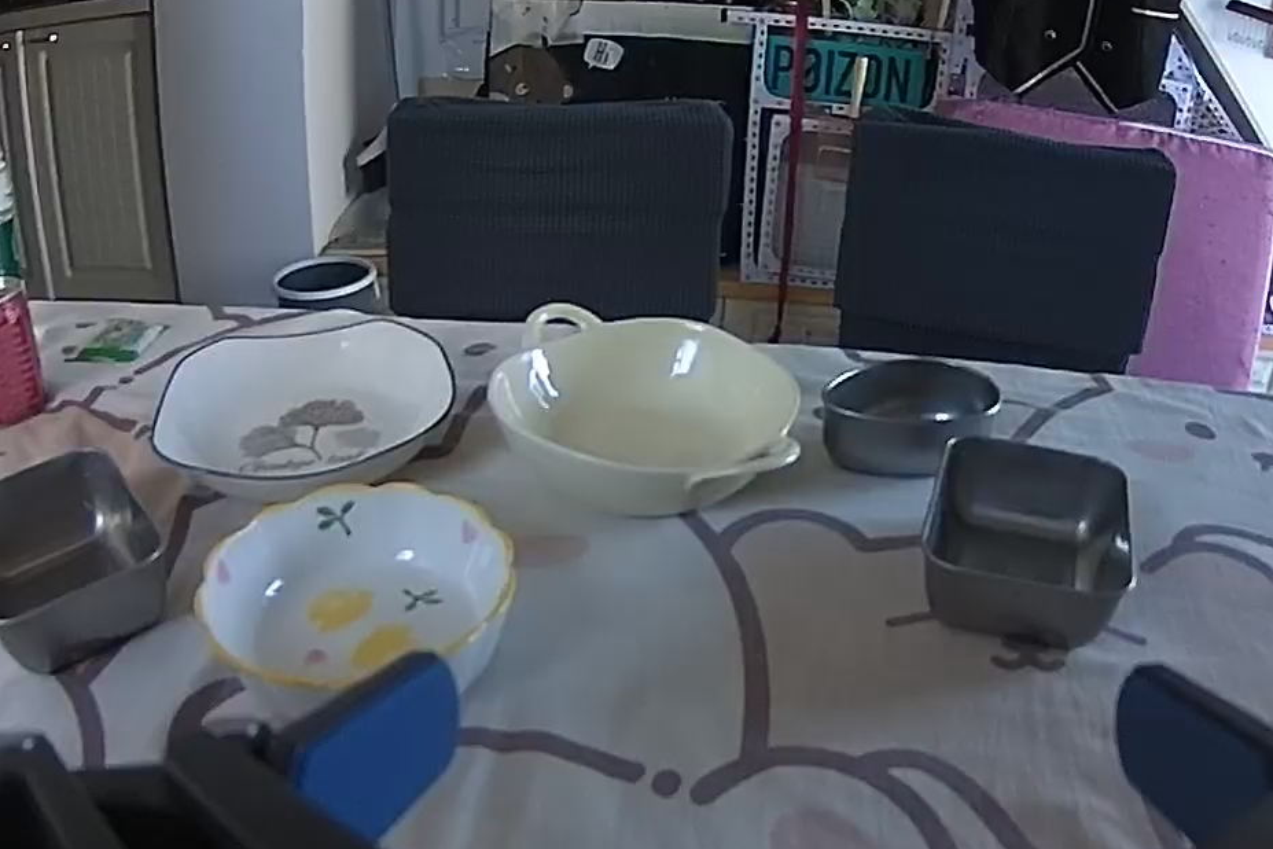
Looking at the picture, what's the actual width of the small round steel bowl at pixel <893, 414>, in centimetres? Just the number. 9.9
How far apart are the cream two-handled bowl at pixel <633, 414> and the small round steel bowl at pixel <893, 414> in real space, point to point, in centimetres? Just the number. 16.2
